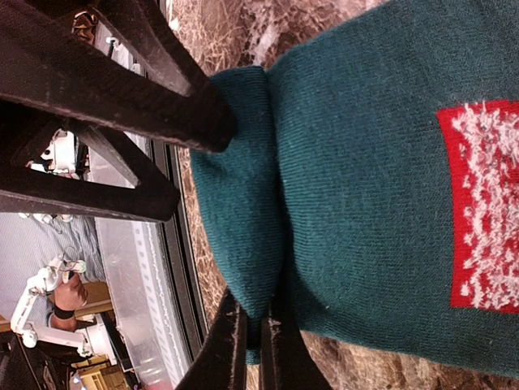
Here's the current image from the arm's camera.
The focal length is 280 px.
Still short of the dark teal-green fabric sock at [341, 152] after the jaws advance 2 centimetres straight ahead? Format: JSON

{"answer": false}

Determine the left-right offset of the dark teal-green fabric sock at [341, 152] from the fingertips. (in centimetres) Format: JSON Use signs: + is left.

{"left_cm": -2}

